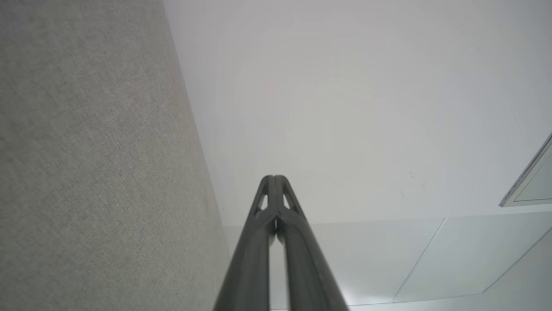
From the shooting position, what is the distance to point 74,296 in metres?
0.148

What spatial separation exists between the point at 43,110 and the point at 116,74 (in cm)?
8.3

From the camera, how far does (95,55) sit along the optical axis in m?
0.176

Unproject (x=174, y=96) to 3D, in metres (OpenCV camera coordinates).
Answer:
(-0.155, -0.081, 0.328)

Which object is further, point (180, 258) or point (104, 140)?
point (180, 258)

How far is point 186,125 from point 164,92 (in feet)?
0.257

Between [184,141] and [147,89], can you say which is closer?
[147,89]

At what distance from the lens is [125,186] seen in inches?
8.04

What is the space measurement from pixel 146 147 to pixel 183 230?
151 millimetres

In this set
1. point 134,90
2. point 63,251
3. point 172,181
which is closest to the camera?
point 63,251

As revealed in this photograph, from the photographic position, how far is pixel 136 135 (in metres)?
0.223

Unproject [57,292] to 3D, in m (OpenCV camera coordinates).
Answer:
(-0.151, 0.100, 0.136)

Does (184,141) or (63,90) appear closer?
(63,90)

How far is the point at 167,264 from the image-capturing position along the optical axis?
10.77 inches

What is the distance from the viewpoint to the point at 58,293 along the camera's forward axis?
136mm

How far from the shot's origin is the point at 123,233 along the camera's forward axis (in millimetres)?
199

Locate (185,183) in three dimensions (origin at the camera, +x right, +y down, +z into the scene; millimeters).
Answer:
(-145, 57, 344)

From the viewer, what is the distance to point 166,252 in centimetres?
27.2

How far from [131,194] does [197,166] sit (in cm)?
19.2

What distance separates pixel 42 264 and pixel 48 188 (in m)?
0.049

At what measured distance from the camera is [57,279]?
13.6 cm

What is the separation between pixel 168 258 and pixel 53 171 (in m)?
0.191

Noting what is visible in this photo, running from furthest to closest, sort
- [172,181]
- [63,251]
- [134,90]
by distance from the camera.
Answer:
1. [172,181]
2. [134,90]
3. [63,251]
